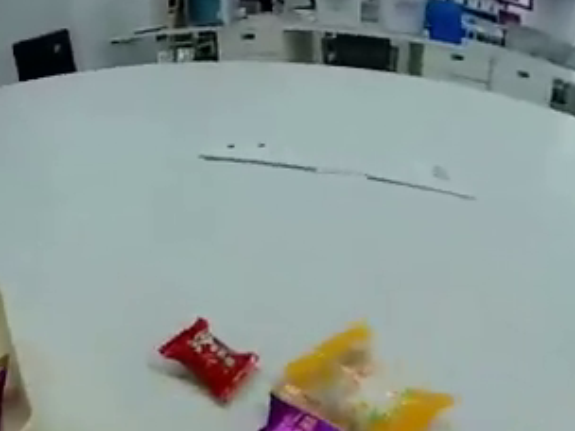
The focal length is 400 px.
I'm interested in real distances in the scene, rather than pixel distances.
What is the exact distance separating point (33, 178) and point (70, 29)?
251.6 cm

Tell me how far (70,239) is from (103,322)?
4.19 inches

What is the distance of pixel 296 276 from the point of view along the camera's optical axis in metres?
0.251

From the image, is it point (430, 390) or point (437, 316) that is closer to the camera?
point (430, 390)

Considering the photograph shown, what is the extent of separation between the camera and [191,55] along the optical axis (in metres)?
3.412

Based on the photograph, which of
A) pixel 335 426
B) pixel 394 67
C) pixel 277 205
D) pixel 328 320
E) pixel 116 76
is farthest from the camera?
pixel 394 67

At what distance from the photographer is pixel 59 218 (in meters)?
0.306

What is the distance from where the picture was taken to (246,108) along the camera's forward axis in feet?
1.862

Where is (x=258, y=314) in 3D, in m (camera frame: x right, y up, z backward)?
(-0.016, -0.057, -0.221)

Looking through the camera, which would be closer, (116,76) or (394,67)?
(116,76)

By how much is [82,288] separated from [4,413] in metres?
0.105

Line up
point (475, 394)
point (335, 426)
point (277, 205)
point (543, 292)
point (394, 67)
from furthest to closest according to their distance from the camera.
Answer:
point (394, 67) > point (277, 205) > point (543, 292) > point (475, 394) > point (335, 426)

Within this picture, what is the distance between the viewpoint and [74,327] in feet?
0.660

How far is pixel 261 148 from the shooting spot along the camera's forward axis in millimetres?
431

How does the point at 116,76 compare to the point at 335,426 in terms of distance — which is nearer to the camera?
the point at 335,426

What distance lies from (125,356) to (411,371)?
15.3 cm

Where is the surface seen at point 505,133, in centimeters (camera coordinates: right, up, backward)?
(35.3, 13.9, -55.7)

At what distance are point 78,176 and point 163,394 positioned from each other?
294mm

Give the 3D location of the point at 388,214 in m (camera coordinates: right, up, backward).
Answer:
(0.085, 0.002, -0.324)

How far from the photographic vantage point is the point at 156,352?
192 millimetres

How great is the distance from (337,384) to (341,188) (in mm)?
217

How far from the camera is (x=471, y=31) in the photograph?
12.322ft

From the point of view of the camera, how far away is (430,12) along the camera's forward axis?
1.934 m
